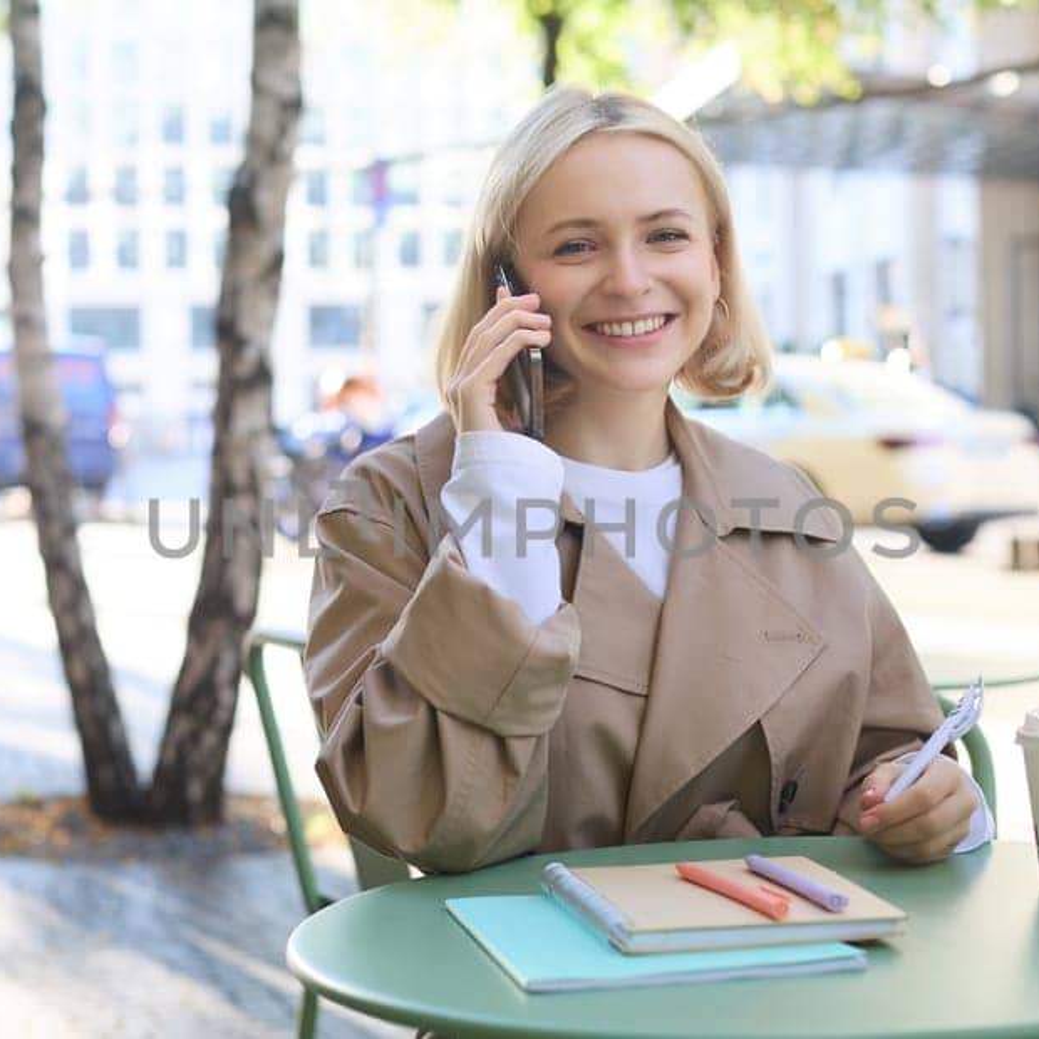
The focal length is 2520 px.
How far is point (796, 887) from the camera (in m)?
1.912
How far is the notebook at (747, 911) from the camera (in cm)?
182.9
